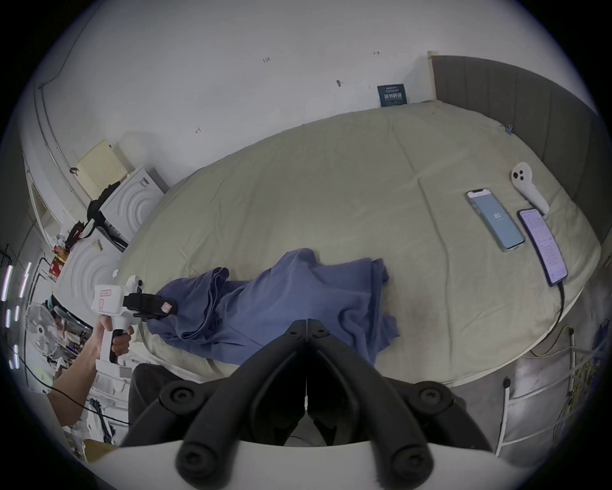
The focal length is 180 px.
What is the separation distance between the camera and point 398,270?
0.758 feet

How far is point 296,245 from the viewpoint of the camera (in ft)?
1.05

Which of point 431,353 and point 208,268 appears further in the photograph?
point 208,268

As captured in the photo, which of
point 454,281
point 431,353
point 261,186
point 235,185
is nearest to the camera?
point 431,353

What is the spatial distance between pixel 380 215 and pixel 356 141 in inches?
13.91

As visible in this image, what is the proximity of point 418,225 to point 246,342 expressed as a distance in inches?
12.64

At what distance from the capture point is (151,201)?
1.10 meters

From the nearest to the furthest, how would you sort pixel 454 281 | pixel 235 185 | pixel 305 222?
pixel 454 281 → pixel 305 222 → pixel 235 185

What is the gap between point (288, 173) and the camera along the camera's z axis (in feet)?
1.64

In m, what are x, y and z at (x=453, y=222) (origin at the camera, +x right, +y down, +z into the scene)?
(0.250, -0.038, 0.240)

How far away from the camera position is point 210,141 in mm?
1054

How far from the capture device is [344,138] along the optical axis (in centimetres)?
55.2

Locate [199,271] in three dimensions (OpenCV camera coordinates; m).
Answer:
(-0.246, 0.061, 0.368)

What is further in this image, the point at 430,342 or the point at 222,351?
the point at 222,351

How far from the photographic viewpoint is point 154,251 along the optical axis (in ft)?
1.77

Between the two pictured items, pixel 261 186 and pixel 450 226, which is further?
pixel 261 186

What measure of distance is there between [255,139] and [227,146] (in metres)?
0.22

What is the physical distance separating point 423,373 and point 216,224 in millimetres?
541

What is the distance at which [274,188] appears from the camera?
472mm

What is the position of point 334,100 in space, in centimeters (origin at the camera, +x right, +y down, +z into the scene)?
(17.2, -86.6, 85.7)

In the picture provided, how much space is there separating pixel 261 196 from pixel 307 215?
7.01 inches

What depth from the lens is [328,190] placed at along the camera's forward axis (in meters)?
0.39

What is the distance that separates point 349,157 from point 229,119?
98.6 cm
